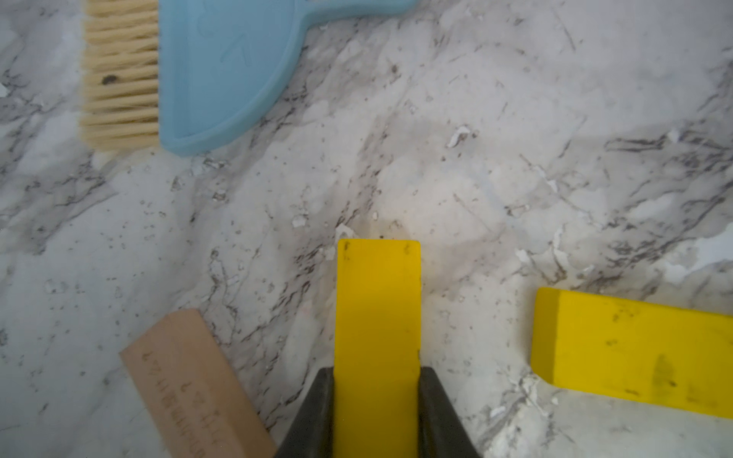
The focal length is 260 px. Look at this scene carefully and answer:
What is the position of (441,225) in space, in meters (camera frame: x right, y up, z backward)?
(0.030, 0.003, -0.107)

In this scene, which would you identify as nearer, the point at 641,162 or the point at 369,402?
the point at 369,402

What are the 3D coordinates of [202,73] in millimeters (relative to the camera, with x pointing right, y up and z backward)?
(-76, 67, -115)

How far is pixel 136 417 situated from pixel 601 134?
225 millimetres

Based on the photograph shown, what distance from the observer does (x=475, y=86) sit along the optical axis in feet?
0.364

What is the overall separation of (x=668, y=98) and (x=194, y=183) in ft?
0.669

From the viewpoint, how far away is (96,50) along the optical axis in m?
0.119

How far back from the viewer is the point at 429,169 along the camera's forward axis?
110 mm

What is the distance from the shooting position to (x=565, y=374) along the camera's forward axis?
8.5 cm

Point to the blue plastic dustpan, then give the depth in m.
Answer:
(230, 72), 0.115 m

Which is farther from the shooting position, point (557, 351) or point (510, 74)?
point (510, 74)

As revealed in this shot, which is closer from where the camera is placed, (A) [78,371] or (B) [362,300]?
(B) [362,300]

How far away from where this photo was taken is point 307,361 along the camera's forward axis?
0.351ft

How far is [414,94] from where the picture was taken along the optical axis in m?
0.113

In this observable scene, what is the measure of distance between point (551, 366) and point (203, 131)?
16.1 cm

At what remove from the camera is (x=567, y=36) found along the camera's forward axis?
0.109 metres

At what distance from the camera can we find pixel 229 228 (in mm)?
115

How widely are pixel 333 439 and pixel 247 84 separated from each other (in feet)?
0.440

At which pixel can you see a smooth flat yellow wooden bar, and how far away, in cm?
[377, 305], 8.6 cm
